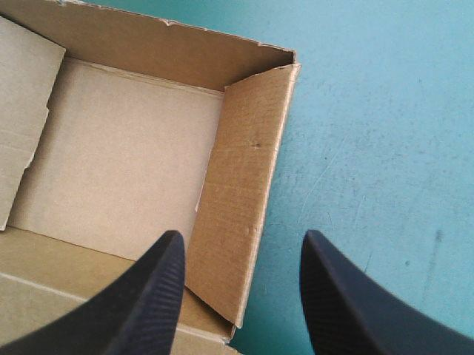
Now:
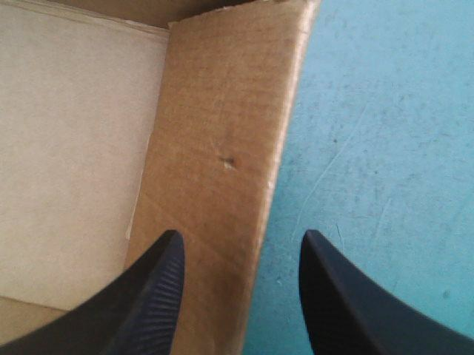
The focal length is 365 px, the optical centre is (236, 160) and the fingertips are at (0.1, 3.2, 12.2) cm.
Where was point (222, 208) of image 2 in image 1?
[253, 167]
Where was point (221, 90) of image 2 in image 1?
[253, 113]
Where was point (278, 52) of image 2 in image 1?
[280, 90]
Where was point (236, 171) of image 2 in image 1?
[260, 148]
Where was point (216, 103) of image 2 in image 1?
[250, 120]
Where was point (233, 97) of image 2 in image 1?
[259, 115]
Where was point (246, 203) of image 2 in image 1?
[265, 160]
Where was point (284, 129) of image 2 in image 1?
[282, 124]
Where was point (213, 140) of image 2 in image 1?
[248, 138]
